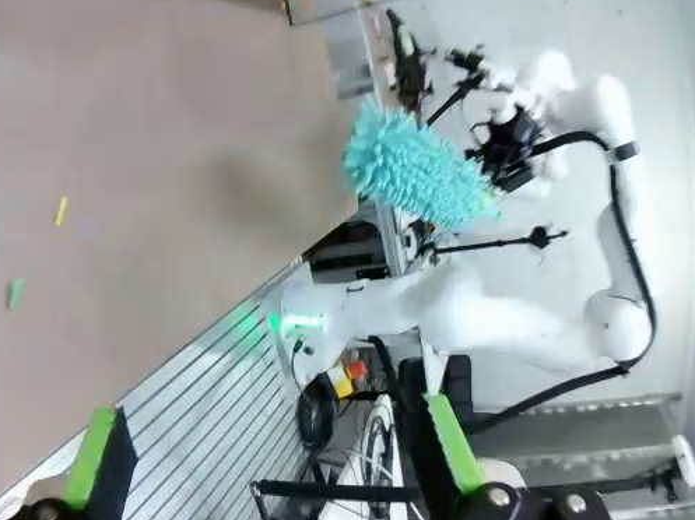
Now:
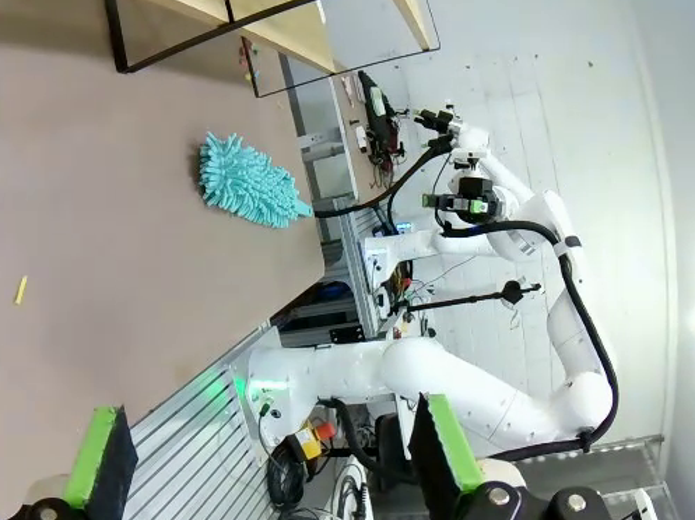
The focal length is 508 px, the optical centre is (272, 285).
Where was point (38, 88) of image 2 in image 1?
[72, 8]
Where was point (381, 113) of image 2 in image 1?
[409, 53]
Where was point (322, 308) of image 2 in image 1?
[349, 248]
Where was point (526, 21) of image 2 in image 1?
out of view
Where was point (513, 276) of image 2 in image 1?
[541, 221]
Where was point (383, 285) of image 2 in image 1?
[411, 226]
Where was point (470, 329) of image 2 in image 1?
[497, 272]
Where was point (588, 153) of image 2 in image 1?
hidden
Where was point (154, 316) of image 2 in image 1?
[193, 244]
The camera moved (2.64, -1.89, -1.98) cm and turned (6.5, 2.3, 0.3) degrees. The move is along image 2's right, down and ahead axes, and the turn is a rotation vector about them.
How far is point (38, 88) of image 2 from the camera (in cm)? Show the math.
Match in image 1: (72, 8)
Lens distortion: too large to triangulate
Estimated depth ~ 45.1 cm
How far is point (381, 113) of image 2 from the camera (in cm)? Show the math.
Match in image 1: (409, 53)
Lens distortion: too large to triangulate
Estimated depth ~ 249.0 cm
